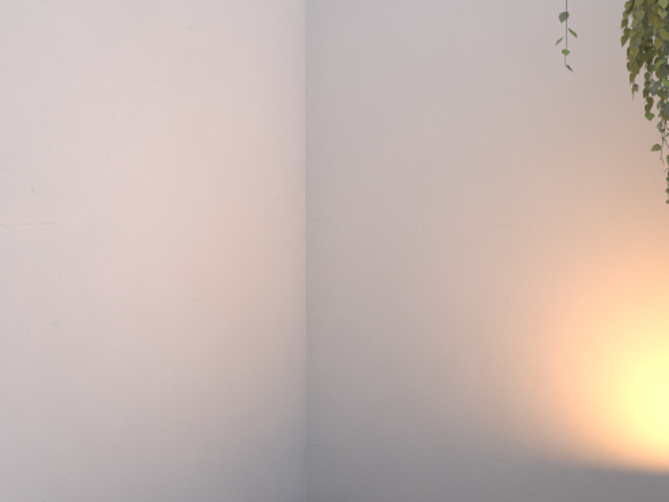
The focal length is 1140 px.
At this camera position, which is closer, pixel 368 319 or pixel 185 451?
pixel 185 451

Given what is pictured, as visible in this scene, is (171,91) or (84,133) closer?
(84,133)

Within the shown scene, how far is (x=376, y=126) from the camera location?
14.5 feet

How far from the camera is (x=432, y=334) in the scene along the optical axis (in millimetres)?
4333

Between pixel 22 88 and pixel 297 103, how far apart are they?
1301mm

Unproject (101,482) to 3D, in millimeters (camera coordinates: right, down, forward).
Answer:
(-672, 705, 3682)

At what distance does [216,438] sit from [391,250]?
927 mm

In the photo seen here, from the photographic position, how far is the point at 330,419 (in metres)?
4.57

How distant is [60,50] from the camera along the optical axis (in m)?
3.54

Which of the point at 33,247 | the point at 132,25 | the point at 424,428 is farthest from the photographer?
the point at 424,428

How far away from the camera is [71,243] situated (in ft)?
11.7

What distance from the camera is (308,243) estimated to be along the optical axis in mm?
4589

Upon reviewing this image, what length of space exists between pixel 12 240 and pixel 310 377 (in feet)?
4.96

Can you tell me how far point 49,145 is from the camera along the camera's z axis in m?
3.51

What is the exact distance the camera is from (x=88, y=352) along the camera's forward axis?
3637mm

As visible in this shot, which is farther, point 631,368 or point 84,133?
point 631,368

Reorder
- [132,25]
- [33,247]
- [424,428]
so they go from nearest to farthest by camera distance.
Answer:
[33,247] → [132,25] → [424,428]

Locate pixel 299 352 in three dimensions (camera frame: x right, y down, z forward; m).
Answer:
(-0.13, 0.39, 4.58)

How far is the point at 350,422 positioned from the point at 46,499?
1332 millimetres

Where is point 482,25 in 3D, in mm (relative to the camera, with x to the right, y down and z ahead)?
(510, -808, 4189)

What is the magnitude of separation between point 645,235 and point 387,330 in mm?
1075

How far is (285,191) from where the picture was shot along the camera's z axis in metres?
4.48

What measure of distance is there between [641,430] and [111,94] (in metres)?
2.03
